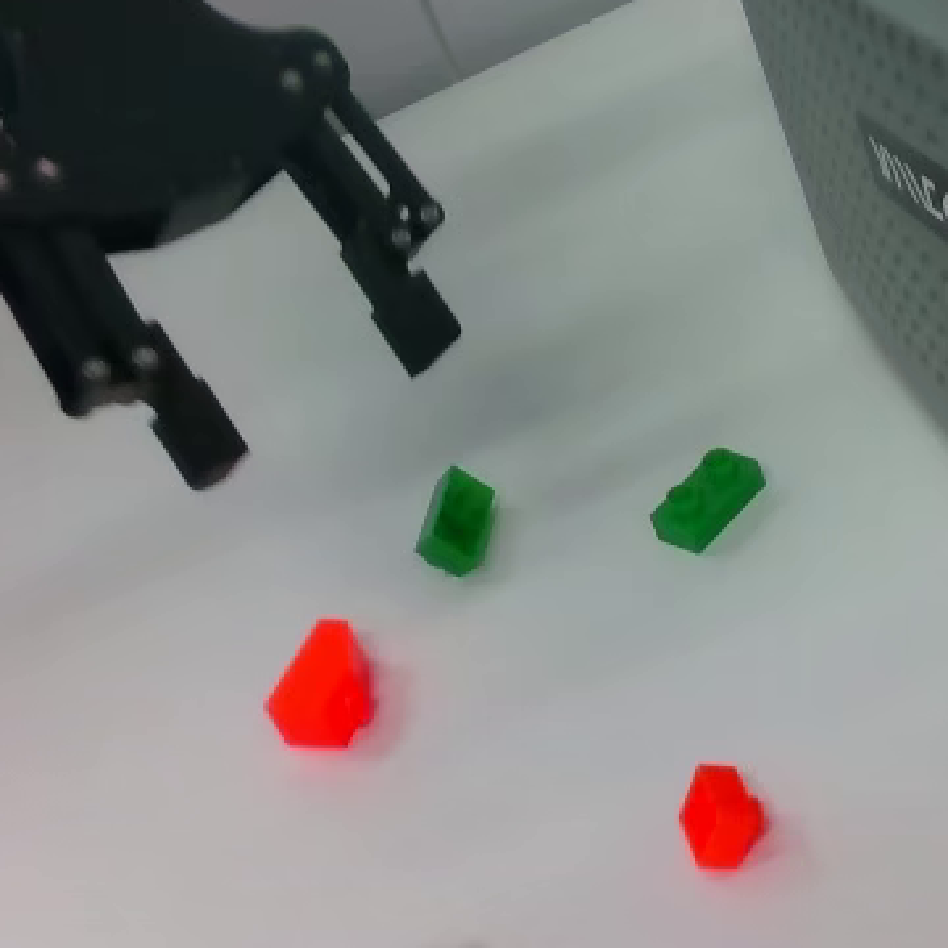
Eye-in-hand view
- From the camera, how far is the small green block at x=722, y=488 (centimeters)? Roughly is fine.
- 45cm
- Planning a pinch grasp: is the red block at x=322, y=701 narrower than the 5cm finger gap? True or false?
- true
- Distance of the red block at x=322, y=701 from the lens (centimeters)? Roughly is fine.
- 42cm
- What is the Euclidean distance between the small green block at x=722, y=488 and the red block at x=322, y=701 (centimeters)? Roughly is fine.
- 12cm
